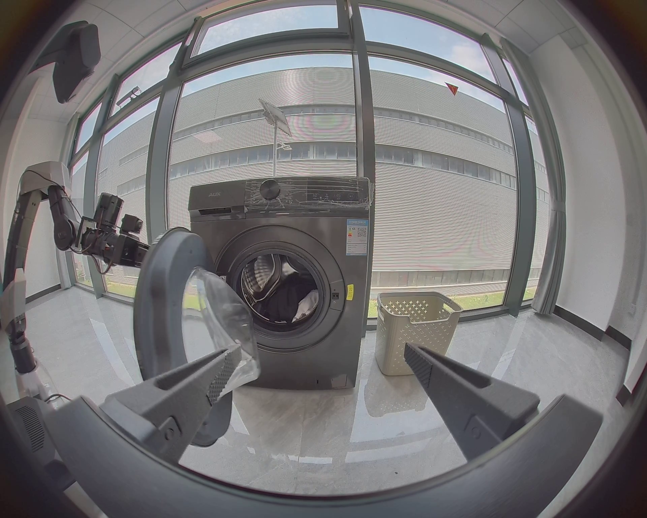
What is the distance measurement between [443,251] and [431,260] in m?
0.116

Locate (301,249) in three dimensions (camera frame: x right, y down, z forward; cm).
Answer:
(-6.2, -2.6, 53.6)

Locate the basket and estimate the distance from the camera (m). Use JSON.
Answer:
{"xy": [414, 326], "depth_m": 0.650}

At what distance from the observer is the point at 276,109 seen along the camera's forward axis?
3.047 ft

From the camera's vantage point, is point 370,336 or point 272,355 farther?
point 370,336

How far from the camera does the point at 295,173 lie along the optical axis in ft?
3.324

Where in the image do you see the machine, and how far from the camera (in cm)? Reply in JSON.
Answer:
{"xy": [289, 270], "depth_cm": 59.3}

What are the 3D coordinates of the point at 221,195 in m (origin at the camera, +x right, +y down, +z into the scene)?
(-0.312, -0.195, 0.485)

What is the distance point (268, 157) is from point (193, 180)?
600mm

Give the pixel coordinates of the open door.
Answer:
[169,296]

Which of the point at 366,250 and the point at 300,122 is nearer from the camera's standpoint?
the point at 366,250

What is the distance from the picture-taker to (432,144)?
3.068 feet

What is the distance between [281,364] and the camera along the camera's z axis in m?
0.616

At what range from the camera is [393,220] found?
103.5 cm

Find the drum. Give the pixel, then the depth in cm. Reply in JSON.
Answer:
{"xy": [283, 296], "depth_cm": 63.4}

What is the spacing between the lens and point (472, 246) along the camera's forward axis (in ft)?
3.494

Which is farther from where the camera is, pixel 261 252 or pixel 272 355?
pixel 272 355

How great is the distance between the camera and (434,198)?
1.009 metres

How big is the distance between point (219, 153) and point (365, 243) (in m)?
1.175

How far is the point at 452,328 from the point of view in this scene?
648 millimetres

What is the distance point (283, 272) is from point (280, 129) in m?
0.970
